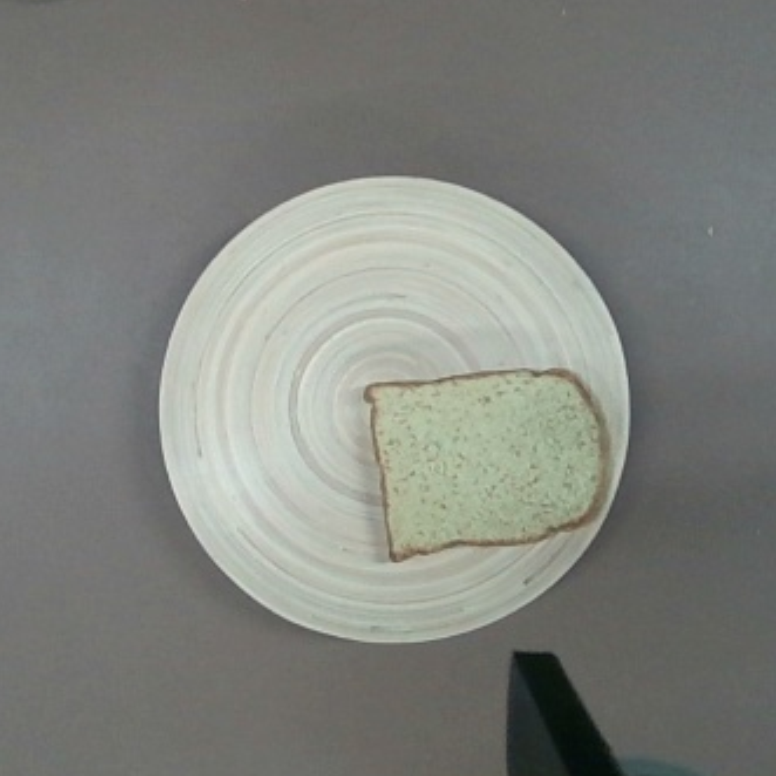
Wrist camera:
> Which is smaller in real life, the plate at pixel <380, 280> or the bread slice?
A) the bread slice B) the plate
A
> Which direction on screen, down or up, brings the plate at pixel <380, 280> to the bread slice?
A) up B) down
B
